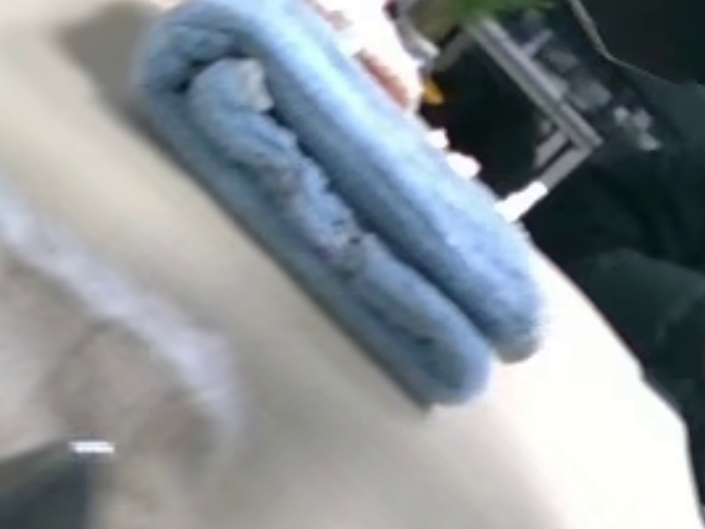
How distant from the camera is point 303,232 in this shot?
323 mm

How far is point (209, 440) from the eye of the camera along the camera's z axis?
20.6 centimetres

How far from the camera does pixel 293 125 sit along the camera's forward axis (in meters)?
0.331

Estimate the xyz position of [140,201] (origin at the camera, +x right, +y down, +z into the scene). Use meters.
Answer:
(-0.056, -0.016, 0.278)

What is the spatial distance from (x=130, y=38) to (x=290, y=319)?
133 millimetres

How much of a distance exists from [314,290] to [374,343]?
0.025 metres

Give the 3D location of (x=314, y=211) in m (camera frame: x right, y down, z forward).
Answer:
(-0.012, -0.015, 0.322)

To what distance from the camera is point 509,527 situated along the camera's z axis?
30.3 cm

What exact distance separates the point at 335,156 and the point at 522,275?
0.077 meters

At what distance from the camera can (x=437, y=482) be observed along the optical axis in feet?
0.948

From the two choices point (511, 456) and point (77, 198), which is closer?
point (77, 198)

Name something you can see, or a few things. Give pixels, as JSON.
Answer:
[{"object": "seated person", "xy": [687, 261]}]

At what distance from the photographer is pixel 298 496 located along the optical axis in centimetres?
22.2

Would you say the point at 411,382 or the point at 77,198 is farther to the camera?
the point at 411,382

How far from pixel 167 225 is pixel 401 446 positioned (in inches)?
3.50

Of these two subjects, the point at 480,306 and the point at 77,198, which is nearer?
the point at 77,198

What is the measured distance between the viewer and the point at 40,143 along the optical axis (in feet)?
0.845

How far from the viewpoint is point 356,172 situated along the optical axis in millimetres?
334
